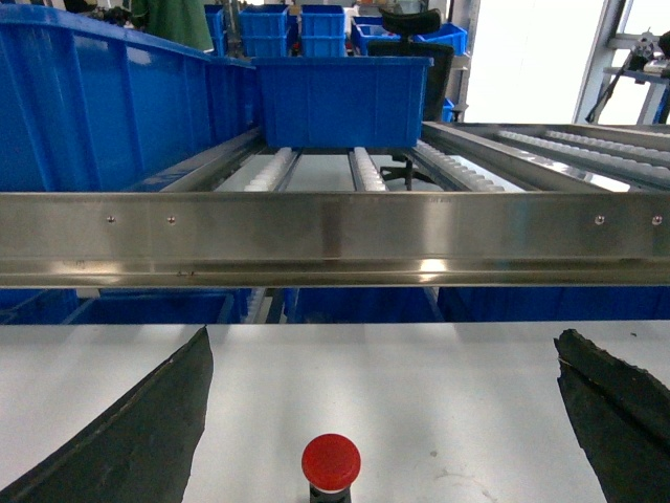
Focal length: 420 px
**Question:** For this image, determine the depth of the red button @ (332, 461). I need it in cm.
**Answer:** 26.9 centimetres, roughly.

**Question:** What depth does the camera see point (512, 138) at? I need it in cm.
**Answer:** The depth is 116.4 centimetres.

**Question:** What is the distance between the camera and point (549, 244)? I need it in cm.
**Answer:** I'd say 40.6 centimetres.

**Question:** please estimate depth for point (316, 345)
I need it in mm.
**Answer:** About 464 millimetres from the camera.

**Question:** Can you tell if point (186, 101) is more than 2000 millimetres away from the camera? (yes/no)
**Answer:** No

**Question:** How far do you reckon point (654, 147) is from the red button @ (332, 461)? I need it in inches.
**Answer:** They're about 41.9 inches apart.

